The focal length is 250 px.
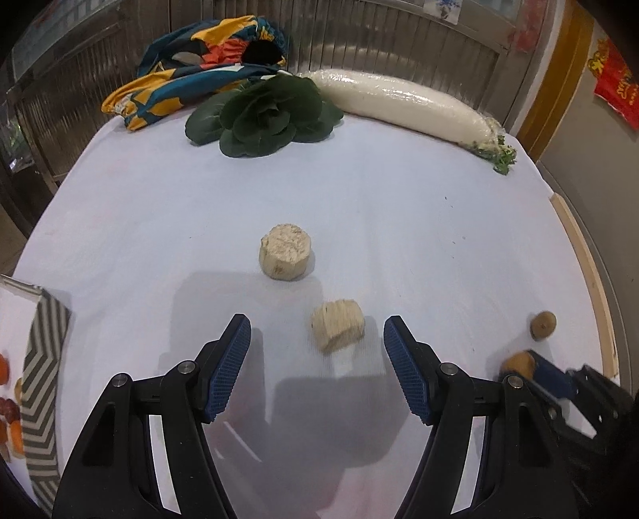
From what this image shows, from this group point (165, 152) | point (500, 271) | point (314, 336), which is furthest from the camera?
point (165, 152)

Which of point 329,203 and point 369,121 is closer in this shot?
point 329,203

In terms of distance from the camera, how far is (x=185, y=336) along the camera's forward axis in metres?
0.13

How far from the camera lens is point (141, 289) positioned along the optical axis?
13.7 cm

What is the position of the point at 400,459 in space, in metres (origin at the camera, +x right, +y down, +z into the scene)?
(0.047, 0.110, 0.098)

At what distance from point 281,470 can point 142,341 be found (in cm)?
11.0

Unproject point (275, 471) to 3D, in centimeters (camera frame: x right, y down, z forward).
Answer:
(-2.1, 10.8, 9.1)

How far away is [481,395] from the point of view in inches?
2.44

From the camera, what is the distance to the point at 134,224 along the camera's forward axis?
16.6cm

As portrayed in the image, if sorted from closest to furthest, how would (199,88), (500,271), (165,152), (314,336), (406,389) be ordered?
(406,389) < (314,336) < (500,271) < (165,152) < (199,88)

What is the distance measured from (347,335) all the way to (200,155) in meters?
0.22

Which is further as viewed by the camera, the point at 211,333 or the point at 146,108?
the point at 146,108

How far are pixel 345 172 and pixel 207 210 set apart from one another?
0.416 ft

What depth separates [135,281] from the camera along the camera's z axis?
0.14 meters

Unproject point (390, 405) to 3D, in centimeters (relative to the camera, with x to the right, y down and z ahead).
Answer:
(4.2, 8.0, 11.6)

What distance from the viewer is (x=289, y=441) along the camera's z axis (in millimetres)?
102

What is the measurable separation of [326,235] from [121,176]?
0.784ft

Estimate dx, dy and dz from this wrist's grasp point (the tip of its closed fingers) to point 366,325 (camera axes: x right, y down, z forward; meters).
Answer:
(0.030, 0.003, 0.011)

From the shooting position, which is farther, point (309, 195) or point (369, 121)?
point (369, 121)

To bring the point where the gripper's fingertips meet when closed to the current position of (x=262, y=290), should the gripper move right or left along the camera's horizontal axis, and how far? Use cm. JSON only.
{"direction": "left", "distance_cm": 3.3}

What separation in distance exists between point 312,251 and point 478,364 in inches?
5.55

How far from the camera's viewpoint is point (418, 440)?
0.10 m

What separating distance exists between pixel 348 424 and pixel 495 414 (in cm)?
7.8

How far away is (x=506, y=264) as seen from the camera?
0.18m

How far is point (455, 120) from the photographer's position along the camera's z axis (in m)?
0.26

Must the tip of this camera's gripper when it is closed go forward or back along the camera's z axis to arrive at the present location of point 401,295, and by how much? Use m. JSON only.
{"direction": "forward", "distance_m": 0.024}

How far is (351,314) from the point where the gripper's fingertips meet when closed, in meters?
0.02
